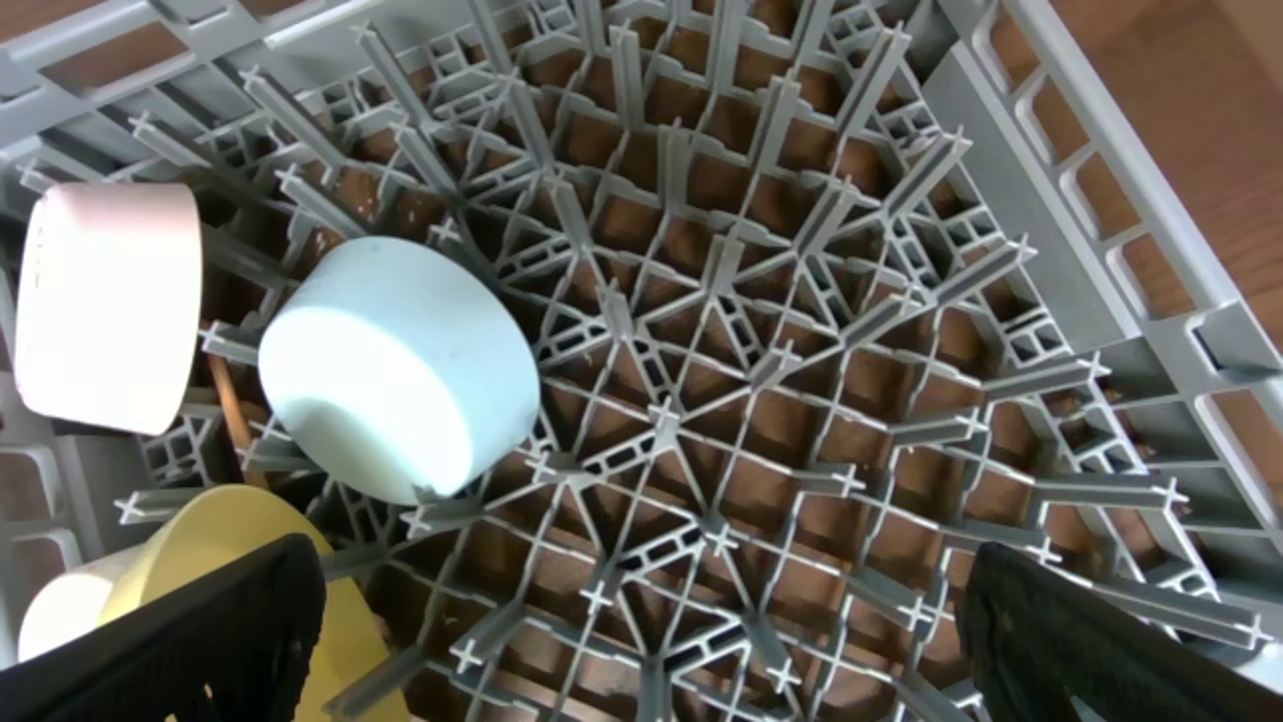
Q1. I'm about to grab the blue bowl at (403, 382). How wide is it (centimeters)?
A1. 10.1 centimeters

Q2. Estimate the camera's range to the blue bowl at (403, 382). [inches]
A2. 9.5 inches

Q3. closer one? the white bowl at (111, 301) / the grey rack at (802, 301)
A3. the white bowl

